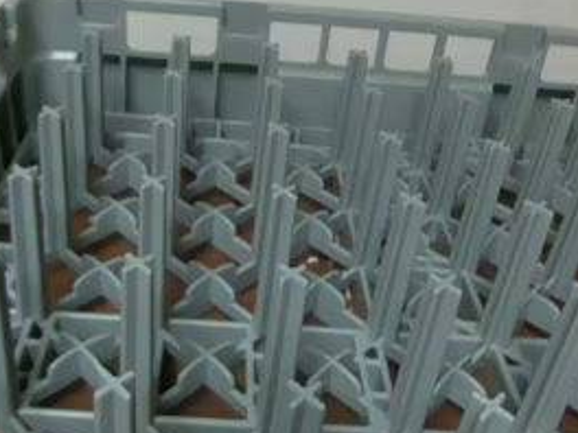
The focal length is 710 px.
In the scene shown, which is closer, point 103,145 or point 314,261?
point 314,261

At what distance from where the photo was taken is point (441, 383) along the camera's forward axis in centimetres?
31.6

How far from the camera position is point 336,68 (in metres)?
0.473

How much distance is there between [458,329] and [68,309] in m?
0.188

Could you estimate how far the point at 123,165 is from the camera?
423 millimetres

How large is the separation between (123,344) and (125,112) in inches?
9.15

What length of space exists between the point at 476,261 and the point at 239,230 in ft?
0.424

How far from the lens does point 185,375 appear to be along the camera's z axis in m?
0.295

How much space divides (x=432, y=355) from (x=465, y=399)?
59mm

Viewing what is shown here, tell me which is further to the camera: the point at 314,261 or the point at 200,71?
the point at 200,71

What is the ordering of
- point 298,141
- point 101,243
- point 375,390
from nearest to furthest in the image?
point 375,390 < point 101,243 < point 298,141

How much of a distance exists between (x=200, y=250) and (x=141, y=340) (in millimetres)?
123

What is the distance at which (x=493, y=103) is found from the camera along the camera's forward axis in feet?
1.573

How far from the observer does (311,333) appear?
1.080 feet

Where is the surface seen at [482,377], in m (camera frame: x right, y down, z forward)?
(0.088, 0.073, 0.337)

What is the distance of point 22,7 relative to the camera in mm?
415

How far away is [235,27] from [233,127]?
6.7 centimetres

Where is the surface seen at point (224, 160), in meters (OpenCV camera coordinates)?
(-0.042, -0.036, 0.450)

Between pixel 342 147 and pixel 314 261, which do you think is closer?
pixel 314 261

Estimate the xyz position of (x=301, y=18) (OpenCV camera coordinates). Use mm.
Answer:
(7, -127, 447)

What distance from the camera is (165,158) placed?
1.205ft

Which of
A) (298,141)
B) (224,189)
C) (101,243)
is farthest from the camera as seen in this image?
(298,141)

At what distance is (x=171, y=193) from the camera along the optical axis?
37.1cm
